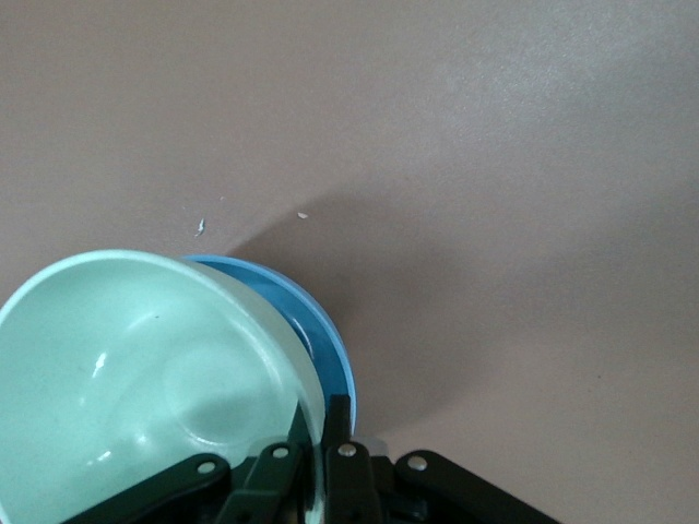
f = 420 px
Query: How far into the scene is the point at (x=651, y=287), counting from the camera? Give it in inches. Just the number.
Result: 8.1
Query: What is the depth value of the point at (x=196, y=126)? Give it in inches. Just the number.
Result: 8.7
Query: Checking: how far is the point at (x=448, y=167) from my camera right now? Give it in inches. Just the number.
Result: 8.3
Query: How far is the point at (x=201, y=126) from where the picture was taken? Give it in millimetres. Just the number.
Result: 220
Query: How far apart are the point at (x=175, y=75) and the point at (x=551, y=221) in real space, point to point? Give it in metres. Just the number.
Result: 0.205
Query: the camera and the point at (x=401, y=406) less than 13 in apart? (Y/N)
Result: Y
